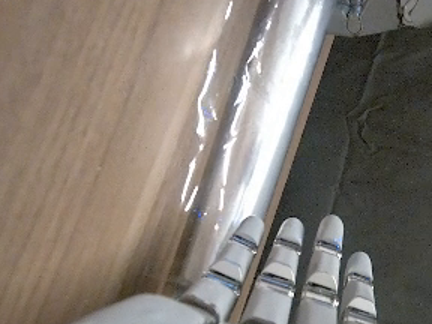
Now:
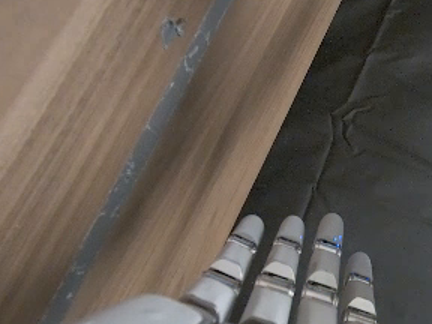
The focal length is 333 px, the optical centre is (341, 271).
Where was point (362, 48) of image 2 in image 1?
[368, 48]
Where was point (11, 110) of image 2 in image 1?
[144, 177]
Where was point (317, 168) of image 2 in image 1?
[338, 170]
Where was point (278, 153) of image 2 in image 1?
[300, 160]
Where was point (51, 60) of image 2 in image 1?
[166, 132]
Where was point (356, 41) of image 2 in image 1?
[362, 42]
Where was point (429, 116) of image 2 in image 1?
out of view
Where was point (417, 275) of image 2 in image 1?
out of view
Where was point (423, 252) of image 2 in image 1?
out of view
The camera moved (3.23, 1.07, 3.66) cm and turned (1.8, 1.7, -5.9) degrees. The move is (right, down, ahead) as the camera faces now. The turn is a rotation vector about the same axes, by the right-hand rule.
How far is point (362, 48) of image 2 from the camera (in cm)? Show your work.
Same point in image 1: (368, 48)
Lens distortion: small, but non-square pixels can throw off triangulation
Depth ≈ 57.5 cm
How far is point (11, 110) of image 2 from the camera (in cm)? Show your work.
Same point in image 1: (144, 177)
Lens distortion: small, but non-square pixels can throw off triangulation
Depth ≈ 13.8 cm
